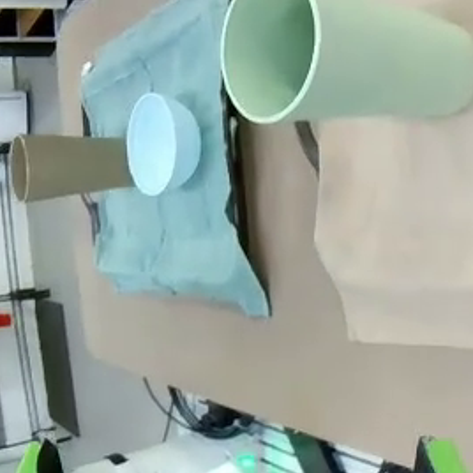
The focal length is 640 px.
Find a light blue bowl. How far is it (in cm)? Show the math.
Position in the image: (165, 138)
Edges: (164, 96), (164, 191)
Size in the image = 191 - 96 = 95 px
Actual size ≈ 10.1 cm
Depth = focal length · actual size / size in the image = 640 · 10.1 / 95 = 68.0 cm
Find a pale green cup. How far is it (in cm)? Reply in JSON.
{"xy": [353, 64], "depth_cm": 31.7}
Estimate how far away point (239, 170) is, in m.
0.651
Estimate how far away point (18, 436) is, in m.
4.313
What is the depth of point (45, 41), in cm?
342.6
